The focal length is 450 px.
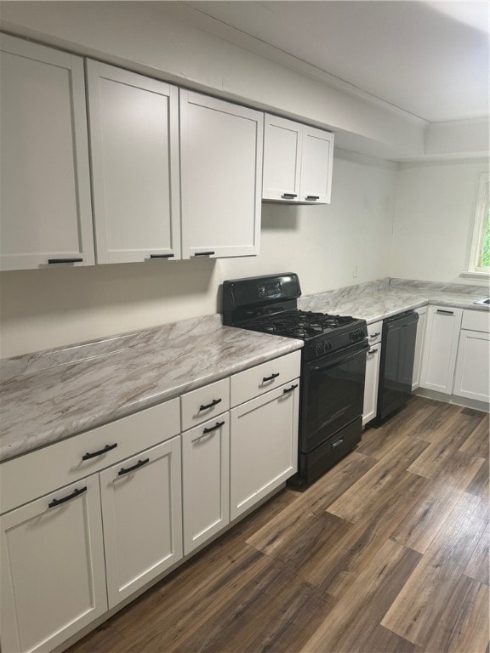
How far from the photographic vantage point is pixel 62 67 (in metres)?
1.62

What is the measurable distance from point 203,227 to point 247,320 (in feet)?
2.86

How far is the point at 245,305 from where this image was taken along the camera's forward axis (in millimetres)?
2928

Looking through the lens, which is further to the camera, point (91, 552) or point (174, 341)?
point (174, 341)

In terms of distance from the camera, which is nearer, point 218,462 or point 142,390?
point 142,390

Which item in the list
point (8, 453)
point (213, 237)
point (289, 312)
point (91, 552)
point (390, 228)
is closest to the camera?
point (8, 453)

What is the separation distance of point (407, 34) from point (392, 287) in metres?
2.99

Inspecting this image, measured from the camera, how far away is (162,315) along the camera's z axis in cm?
252

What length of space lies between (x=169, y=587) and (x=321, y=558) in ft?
2.41

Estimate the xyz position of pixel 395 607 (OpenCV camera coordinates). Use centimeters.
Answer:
(64, 120, 192)

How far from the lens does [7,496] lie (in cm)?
134

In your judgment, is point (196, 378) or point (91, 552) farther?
point (196, 378)

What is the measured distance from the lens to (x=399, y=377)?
3.73 m

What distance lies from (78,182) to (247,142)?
40.7 inches

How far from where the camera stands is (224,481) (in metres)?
2.17

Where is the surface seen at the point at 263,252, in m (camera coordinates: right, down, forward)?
(0.13, -0.52, 3.18)

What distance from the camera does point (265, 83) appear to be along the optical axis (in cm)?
235

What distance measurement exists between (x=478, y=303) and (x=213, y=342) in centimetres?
257

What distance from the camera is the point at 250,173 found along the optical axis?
2.46 metres

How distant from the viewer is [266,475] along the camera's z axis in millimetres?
2461

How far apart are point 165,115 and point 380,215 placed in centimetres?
304

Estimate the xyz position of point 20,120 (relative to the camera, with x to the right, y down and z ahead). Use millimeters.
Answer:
(-768, -707, 1543)

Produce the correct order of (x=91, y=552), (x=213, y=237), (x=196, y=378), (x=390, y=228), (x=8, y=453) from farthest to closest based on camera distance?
(x=390, y=228)
(x=213, y=237)
(x=196, y=378)
(x=91, y=552)
(x=8, y=453)
